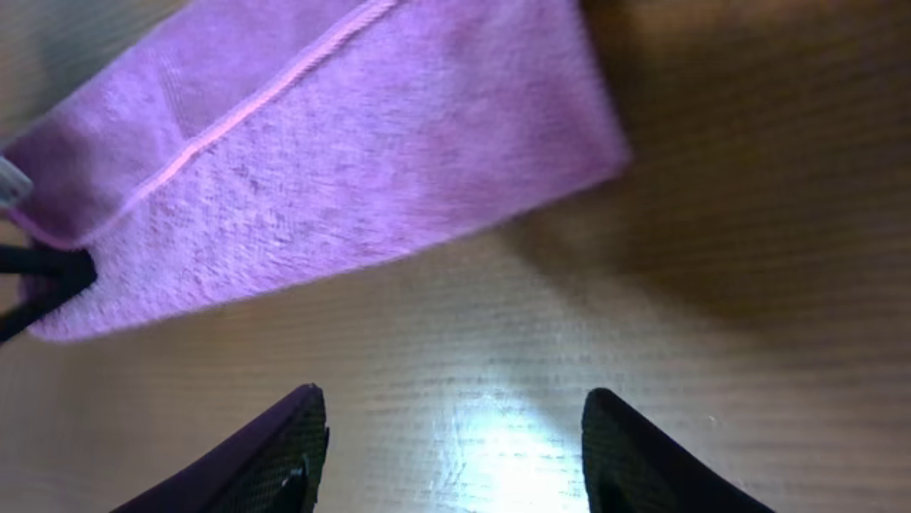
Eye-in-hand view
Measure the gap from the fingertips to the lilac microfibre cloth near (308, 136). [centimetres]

12.8 cm

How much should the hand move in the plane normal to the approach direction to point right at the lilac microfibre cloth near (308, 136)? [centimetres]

left by 5.6 cm and up by 3.9 cm

